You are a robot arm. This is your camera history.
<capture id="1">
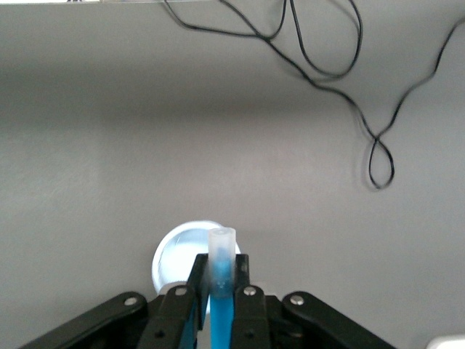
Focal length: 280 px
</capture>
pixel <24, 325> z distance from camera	35.3 centimeters.
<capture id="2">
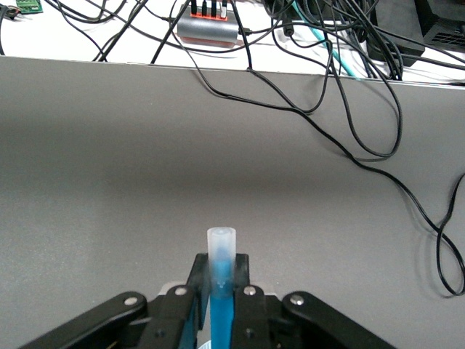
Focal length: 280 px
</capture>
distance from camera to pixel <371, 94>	43.6 centimeters.
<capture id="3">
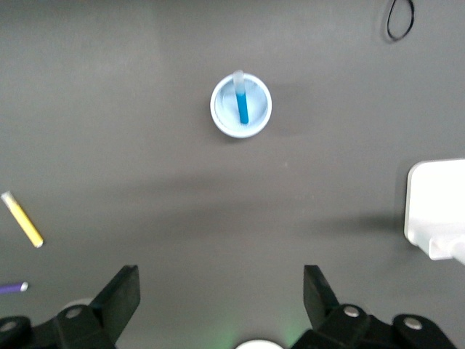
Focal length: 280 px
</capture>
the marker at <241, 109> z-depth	46.2 centimeters.
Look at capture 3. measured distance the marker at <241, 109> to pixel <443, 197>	41.4 centimeters.
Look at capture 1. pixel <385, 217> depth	40.8 centimeters.
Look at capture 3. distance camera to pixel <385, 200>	54.6 centimeters.
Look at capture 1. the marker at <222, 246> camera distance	14.6 centimeters.
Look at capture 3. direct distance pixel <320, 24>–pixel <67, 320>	51.4 centimeters.
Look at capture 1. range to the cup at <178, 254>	36.5 centimeters.
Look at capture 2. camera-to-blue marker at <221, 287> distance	14.3 centimeters.
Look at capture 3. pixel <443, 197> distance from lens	52.4 centimeters.
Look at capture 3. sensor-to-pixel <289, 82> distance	49.3 centimeters.
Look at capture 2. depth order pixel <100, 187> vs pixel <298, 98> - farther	Pixel <298, 98>.
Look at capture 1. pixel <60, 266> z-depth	36.6 centimeters.
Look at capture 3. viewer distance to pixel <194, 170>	54.9 centimeters.
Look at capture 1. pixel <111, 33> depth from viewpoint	41.6 centimeters.
